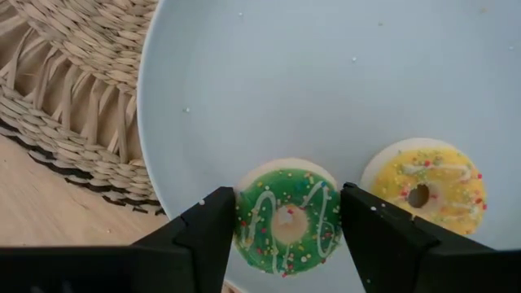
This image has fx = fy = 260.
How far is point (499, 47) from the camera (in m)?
0.104
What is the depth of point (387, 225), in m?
0.071
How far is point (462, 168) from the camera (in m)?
0.098
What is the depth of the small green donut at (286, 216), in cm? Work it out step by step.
True size ≈ 3.7 cm
Opposite edges: (236, 218), (340, 218)
Apparent size = 340 - 236 = 104 px
Distance from the camera = focal length · true size / apparent size = 260 · 3.7 / 104 = 9.2 cm
